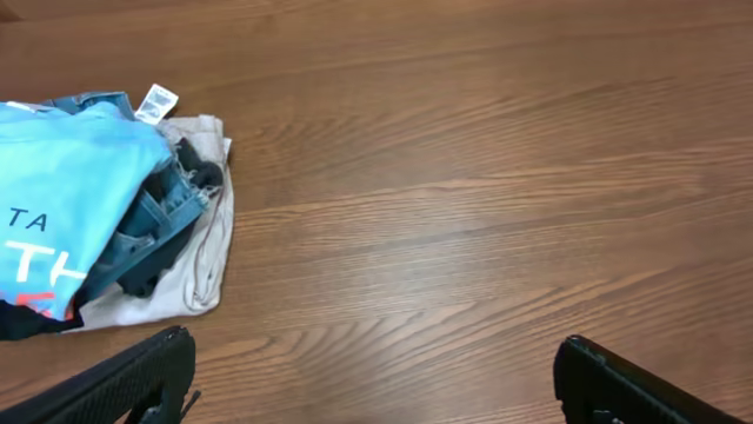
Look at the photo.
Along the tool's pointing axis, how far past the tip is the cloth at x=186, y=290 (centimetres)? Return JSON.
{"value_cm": 27.4}

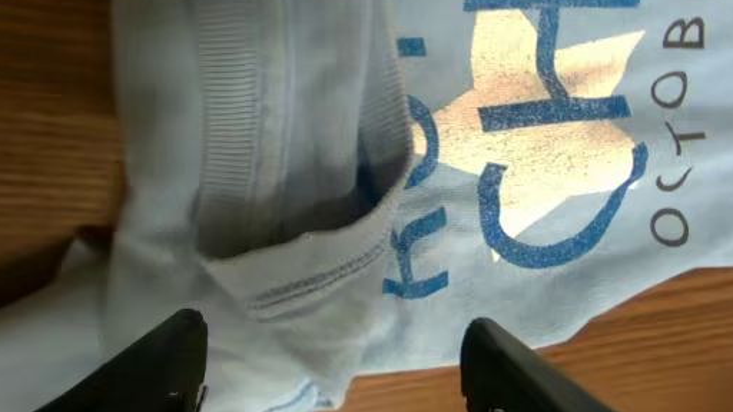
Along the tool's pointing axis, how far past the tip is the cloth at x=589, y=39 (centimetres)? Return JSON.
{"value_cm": 7.1}

